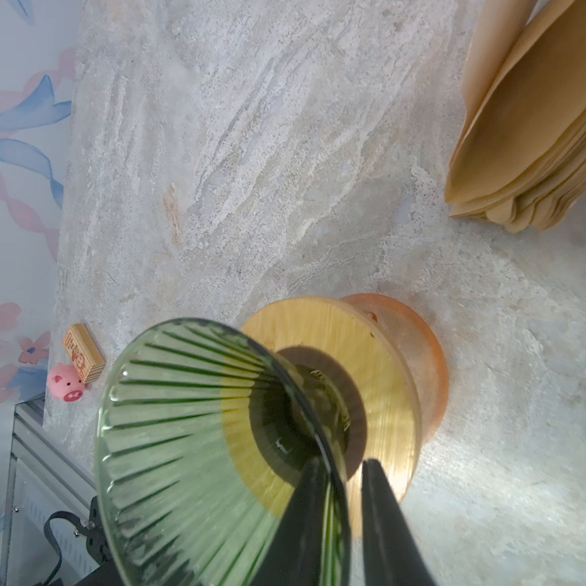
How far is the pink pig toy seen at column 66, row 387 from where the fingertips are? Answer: Distance from the fingertips to the pink pig toy seen at column 66, row 387: 42.5cm.
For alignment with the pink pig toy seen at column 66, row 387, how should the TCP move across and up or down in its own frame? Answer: Move the gripper 30.8cm to the left and 17.9cm down.
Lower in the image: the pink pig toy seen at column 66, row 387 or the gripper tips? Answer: In the image, the gripper tips appear lower than the pink pig toy seen at column 66, row 387.
